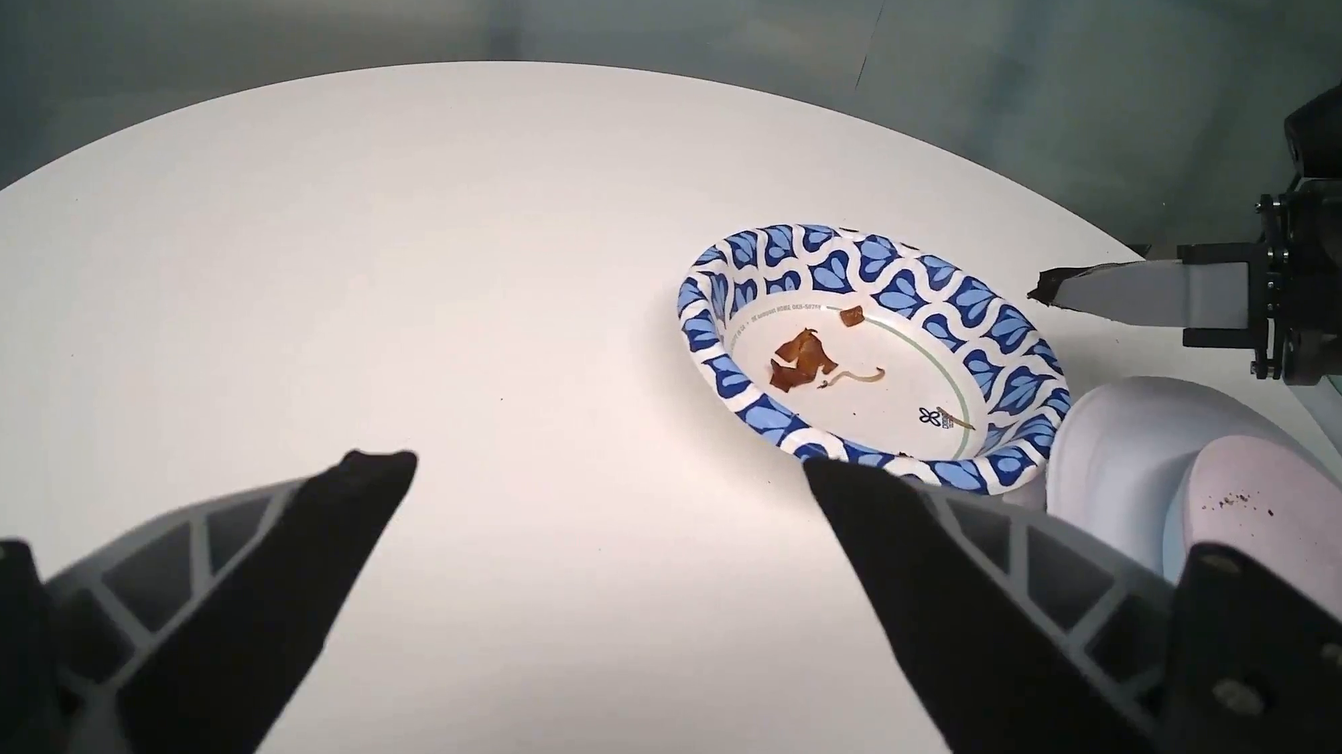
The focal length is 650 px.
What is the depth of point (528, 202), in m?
0.427
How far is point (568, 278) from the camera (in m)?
0.366
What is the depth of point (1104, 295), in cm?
24.6
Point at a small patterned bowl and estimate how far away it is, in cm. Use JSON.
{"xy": [853, 348], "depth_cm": 34.5}
